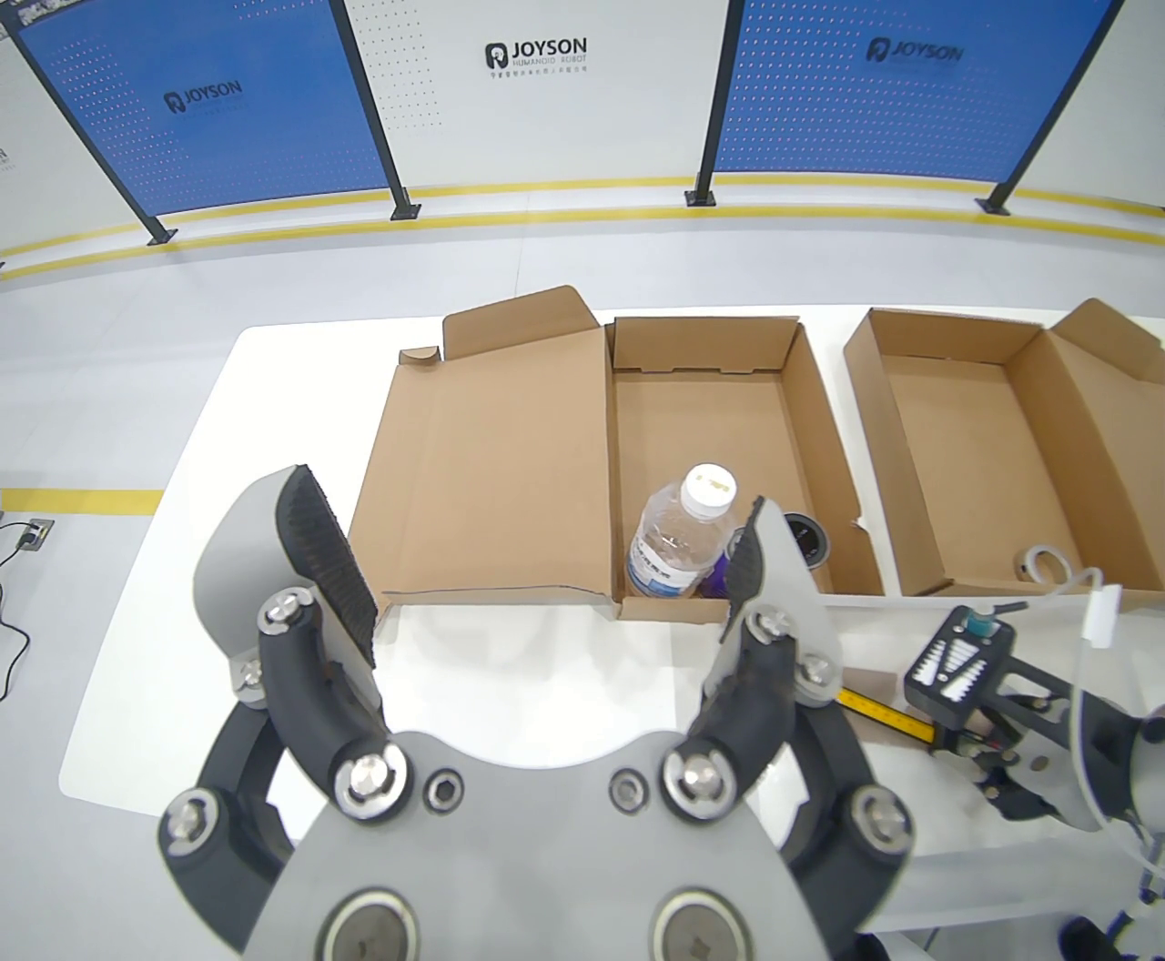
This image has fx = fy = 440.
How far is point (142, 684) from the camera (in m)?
0.403
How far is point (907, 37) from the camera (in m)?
1.476
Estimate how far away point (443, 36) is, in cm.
161.5
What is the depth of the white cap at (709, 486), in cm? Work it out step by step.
Actual size ≈ 3.5 cm
Opposite edges: (695, 517), (720, 466)
Size in pixels = √((720 - 695)² + (517 - 466)²) = 57 px
Depth = focal length × actual size / size in pixels = 440 × 3.5 / 57 = 27.0 cm
